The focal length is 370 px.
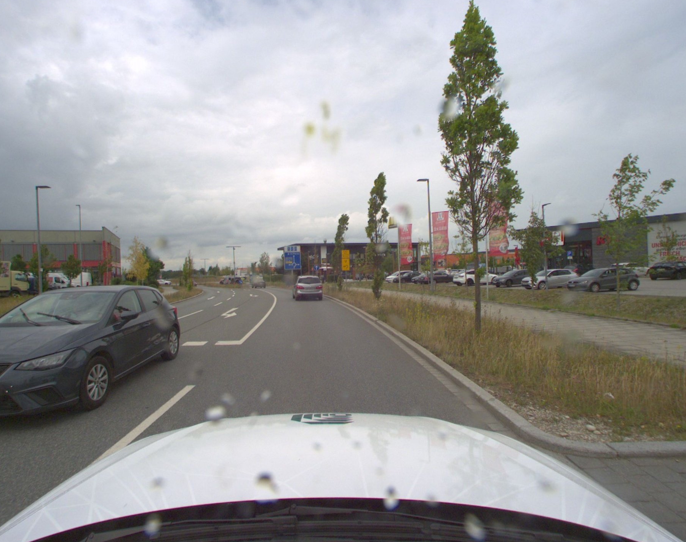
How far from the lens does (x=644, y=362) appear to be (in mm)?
5592

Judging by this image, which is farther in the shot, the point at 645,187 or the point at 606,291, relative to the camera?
the point at 606,291

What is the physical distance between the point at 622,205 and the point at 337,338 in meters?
12.7

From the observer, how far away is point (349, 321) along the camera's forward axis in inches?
475

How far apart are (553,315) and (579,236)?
145 feet

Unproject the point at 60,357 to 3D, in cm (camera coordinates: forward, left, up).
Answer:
(385, 313, -95)

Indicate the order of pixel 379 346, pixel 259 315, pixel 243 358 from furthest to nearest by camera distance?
pixel 259 315, pixel 379 346, pixel 243 358

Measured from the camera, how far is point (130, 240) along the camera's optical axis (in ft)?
146

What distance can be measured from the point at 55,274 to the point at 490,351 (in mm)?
51010

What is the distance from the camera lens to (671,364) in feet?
16.6

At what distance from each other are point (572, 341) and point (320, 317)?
810cm

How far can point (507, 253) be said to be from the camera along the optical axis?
76.8ft

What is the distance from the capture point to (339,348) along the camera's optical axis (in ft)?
25.0

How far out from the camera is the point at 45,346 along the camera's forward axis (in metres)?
3.72

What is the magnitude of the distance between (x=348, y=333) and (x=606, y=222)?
1184 cm

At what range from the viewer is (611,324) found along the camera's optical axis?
30.3 feet

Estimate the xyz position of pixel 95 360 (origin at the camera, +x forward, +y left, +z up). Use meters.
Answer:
(4.13, 2.92, -1.03)

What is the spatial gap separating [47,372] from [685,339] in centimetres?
995

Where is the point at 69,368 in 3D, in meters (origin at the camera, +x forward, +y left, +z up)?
(3.76, 2.95, -1.04)

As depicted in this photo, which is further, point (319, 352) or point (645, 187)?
point (645, 187)

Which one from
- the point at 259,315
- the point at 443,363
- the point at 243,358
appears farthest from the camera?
the point at 259,315

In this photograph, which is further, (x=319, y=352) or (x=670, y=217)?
(x=670, y=217)

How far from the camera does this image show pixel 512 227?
20.9 metres
